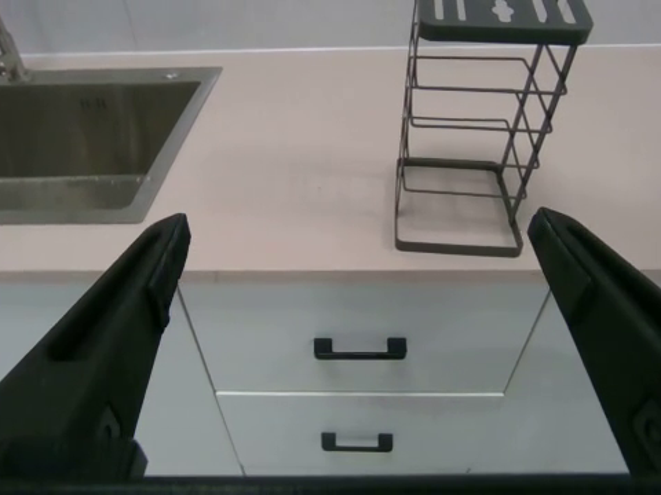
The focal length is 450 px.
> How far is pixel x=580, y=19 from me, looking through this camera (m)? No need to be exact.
0.31 m
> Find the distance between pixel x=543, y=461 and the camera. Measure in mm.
710 mm
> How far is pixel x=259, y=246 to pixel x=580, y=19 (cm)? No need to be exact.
31 cm
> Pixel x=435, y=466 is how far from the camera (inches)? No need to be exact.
29 in
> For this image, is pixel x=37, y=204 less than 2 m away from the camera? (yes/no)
Yes
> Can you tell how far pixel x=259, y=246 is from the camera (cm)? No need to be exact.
44 cm
